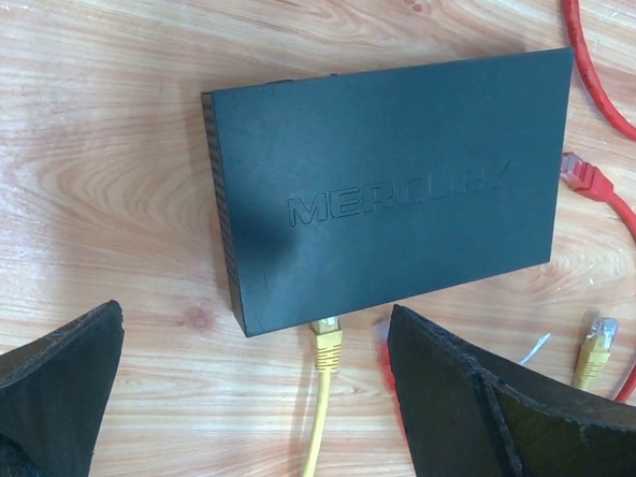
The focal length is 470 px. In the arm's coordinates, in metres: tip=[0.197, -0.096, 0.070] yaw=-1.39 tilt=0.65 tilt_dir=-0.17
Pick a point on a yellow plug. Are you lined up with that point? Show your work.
Yellow plug: pixel (598, 342)
Going straight down, the gripper lands at: (220, 266)
Gap right in the image ≈ 0.236 m
Gap up in the image ≈ -0.065 m
Image right, in the arm's axes = (cos(yaw), sin(yaw)) = (cos(-1.39), sin(-1.39)) = (0.180, -0.984)
Image up, in the arm's axes = (-sin(yaw), cos(yaw)) = (0.984, 0.180)
Move = gap right * image right + gap up * image up = 0.236 * (0.180, -0.984) + (-0.065) * (0.984, 0.180) = (-0.021, -0.244) m
Goal = tip + move = (0.197, -0.096) + (-0.021, -0.244) = (0.176, -0.340) m
Distance to move = sqrt((-0.021)^2 + (-0.244)^2) = 0.245 m
Lined up (within 0.02 m)? 0.245 >= 0.02, so no
